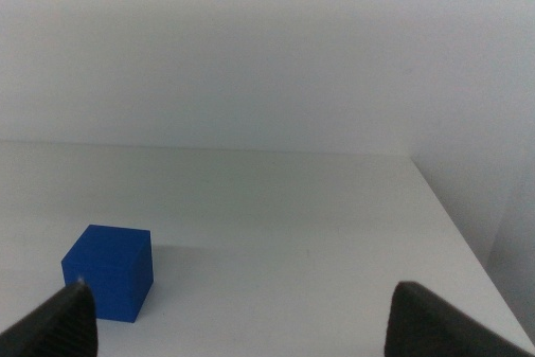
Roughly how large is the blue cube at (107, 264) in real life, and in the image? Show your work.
True size ≈ 6.9 cm
Endpoints: (102, 319), (112, 227)
Size in pixels = sqrt((112 - 102)^2 + (319 - 227)^2) = 93 px
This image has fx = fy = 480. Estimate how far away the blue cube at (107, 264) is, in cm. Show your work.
Distance from the camera = focal length * true size / size in pixels = 480 * 6.9 / 93 = 35.6 cm
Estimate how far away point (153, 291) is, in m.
0.39
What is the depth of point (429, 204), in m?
0.53
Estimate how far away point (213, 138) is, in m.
0.64
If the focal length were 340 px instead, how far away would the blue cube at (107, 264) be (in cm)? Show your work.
Distance from the camera = focal length * true size / size in pixels = 340 * 6.9 / 93 = 25.2 cm
